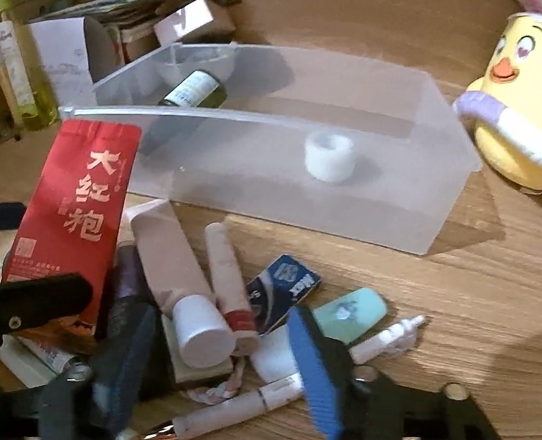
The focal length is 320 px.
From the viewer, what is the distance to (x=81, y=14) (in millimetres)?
248

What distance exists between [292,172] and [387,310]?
0.301 ft

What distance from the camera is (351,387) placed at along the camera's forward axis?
2.89 inches

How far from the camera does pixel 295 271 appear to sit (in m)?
0.171

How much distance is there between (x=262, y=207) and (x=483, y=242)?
0.167 m

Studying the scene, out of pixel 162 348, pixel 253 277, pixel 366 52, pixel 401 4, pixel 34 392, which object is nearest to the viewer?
pixel 34 392

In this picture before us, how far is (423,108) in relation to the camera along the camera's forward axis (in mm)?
249

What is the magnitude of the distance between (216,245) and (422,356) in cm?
12.7

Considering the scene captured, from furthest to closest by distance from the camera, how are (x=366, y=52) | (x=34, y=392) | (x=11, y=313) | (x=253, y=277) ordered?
(x=366, y=52)
(x=253, y=277)
(x=11, y=313)
(x=34, y=392)

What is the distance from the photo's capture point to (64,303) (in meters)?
0.106

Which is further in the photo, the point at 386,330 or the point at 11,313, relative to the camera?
the point at 386,330

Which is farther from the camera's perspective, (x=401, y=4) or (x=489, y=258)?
(x=401, y=4)

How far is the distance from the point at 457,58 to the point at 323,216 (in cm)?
29.8

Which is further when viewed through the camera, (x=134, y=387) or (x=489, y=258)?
(x=489, y=258)

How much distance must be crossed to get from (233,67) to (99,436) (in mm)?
310

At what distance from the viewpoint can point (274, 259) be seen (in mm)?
187

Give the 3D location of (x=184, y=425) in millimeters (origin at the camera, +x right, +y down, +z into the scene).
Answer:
(-32, 82, 106)

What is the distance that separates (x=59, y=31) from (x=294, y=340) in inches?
14.63

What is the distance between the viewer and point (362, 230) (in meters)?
0.192

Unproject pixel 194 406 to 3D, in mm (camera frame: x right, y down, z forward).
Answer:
(-31, 82, 122)

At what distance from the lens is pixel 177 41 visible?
0.315 metres

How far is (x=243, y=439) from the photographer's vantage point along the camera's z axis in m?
0.113

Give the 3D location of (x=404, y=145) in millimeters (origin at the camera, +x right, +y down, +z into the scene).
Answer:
(66, -36, 144)
